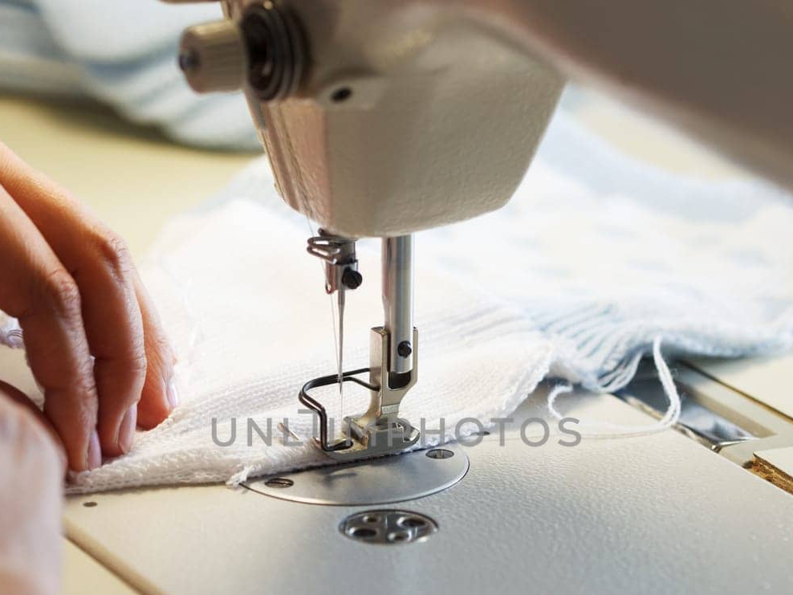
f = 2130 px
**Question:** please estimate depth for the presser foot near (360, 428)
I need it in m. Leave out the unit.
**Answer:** 0.502

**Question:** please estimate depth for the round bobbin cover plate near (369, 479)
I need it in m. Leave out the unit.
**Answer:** 0.493

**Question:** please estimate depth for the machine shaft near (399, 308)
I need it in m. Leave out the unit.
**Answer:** 0.494

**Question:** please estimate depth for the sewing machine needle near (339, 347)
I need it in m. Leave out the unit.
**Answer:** 0.499

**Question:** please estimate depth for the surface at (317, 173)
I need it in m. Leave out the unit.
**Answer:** 0.462

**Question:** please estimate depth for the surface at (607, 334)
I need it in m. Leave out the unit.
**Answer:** 0.560

